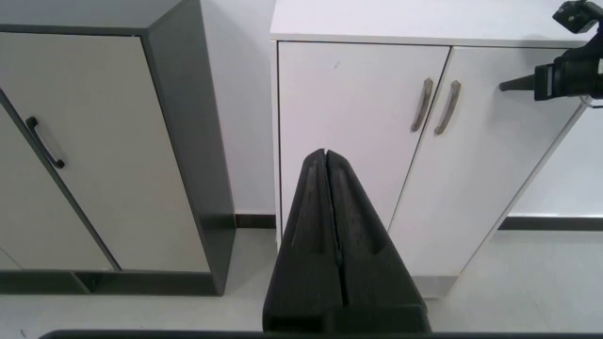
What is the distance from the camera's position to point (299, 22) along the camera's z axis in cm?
51.5

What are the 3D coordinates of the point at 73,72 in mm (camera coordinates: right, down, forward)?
(-371, -168, 516)

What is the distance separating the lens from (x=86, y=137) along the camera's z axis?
603mm

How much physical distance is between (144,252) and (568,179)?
147.0cm

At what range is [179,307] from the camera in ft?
3.387

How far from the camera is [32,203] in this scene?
0.742 metres

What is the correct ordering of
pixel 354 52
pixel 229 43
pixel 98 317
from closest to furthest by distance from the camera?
pixel 354 52
pixel 229 43
pixel 98 317

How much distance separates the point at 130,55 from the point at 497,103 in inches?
24.48

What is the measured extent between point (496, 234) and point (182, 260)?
1.165 metres

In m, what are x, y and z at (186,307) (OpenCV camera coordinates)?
(-0.372, 0.441, 1.033)

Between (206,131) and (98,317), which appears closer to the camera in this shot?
(206,131)

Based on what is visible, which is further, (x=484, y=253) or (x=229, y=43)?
(x=484, y=253)

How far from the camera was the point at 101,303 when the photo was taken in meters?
1.033

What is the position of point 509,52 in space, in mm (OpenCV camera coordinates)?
(333, -193, 487)

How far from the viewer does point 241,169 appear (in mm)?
1072

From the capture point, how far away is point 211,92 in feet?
2.762

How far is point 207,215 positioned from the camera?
84.0 cm

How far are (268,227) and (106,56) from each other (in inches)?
34.24

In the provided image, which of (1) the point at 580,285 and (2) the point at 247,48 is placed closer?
(2) the point at 247,48

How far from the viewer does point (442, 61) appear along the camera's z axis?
19.63 inches

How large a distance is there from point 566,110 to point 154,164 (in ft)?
2.585

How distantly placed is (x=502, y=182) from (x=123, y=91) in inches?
30.55

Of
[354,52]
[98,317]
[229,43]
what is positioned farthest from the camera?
[98,317]
